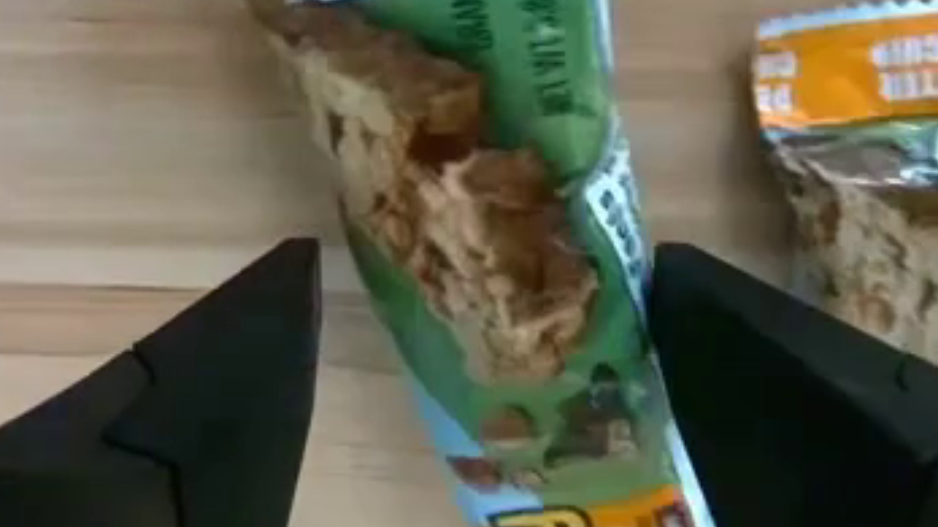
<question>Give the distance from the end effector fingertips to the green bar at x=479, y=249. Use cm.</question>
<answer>2.1</answer>
